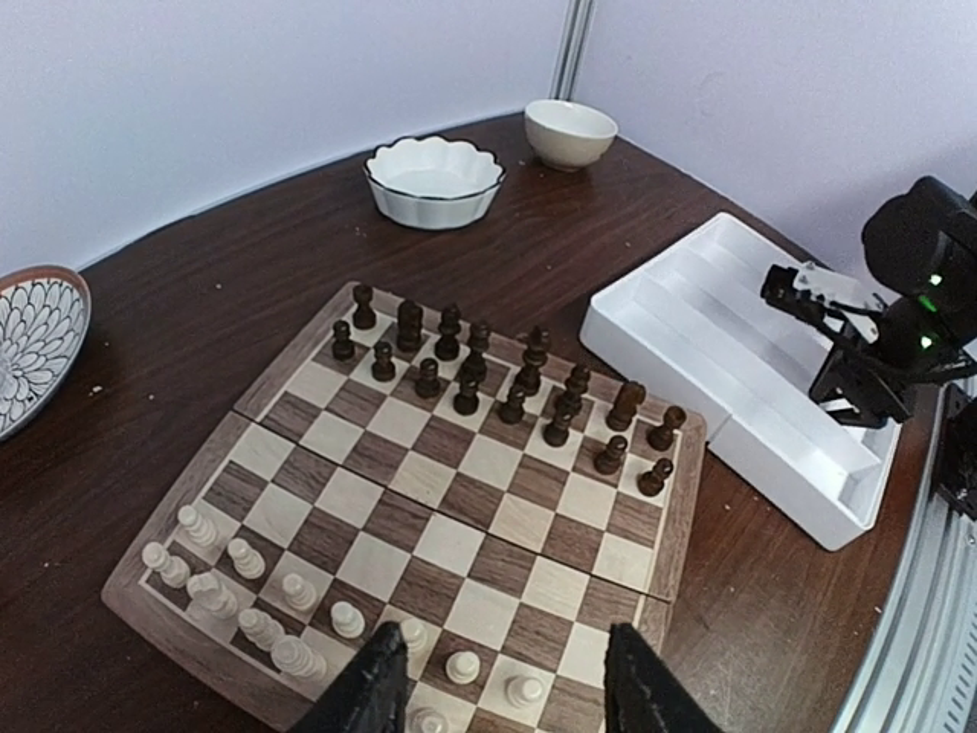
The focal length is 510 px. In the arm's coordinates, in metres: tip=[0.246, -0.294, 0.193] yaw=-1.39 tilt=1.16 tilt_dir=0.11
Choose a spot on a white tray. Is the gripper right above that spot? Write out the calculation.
White tray: pixel (687, 327)
Going straight down, the gripper lands at: (459, 711)
Gap right in the picture ≈ 0.174 m
Gap up in the picture ≈ 0.283 m
Picture right, in the arm's axes = (cos(yaw), sin(yaw)) = (cos(-1.39), sin(-1.39)) = (0.180, -0.984)
Picture up, in the arm's axes = (-sin(yaw), cos(yaw)) = (0.984, 0.180)
Move = gap right × picture right + gap up × picture up = 0.174 × (0.180, -0.984) + 0.283 × (0.984, 0.180) = (0.310, -0.120) m
New position = tip + move = (0.246, -0.294) + (0.310, -0.120) = (0.556, -0.414) m
Length of the move = √(0.310² + (-0.120)²) = 0.332 m
Lined up (within 0.02 m)? 0.332 ≥ 0.02, so no
